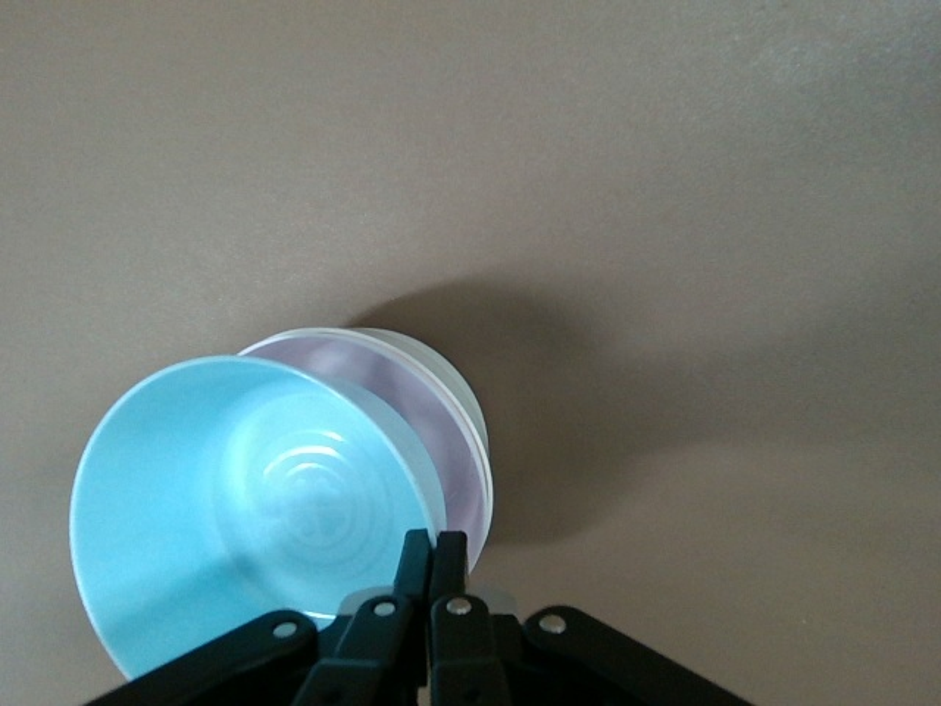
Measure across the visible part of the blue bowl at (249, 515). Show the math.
Physical size: about 10.5 cm
Opposite edges: (69, 544), (426, 449)
Apparent size = sqrt((426 - 69)^2 + (544 - 449)^2) = 369 px
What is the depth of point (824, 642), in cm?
22.9
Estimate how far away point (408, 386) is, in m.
0.22
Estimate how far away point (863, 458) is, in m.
0.21
